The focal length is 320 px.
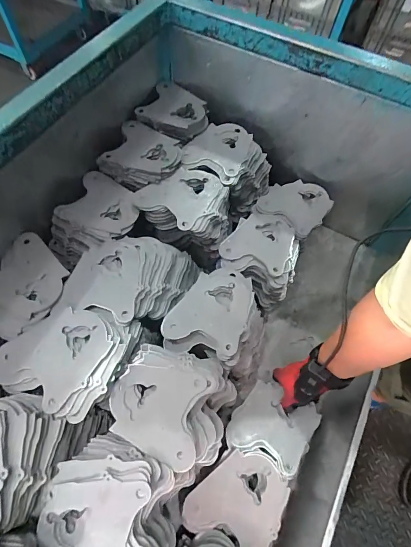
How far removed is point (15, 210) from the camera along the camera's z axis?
2.212ft

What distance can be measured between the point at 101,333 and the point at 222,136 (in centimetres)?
52.1

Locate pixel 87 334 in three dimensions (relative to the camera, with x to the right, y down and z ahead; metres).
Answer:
(-0.189, 0.098, 0.516)

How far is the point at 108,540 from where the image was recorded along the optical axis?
402mm

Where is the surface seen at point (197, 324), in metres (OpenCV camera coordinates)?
(-0.014, 0.089, 0.567)

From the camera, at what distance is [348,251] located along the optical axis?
2.991 feet

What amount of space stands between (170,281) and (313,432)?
1.272 feet

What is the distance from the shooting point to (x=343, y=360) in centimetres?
44.5

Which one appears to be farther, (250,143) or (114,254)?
(250,143)

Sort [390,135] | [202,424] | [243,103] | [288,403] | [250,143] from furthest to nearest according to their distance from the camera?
1. [243,103]
2. [250,143]
3. [390,135]
4. [288,403]
5. [202,424]

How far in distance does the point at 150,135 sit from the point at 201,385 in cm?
57.8

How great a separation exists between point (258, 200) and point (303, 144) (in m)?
0.16

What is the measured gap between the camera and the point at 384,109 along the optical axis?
0.61 metres

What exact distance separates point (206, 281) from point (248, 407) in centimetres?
24.8

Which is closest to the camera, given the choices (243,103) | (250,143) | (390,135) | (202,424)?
(202,424)

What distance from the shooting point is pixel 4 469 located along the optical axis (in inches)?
15.81

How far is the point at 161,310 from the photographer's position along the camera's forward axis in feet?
1.88

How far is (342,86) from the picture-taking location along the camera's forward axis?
0.64 meters

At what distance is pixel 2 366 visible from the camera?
49.9cm

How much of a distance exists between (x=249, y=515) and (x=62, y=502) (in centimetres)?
29.1

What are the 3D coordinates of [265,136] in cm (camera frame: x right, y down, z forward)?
(15.1, -34.4, 81.3)

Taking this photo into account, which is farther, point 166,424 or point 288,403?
point 288,403

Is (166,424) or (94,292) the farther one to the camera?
(94,292)
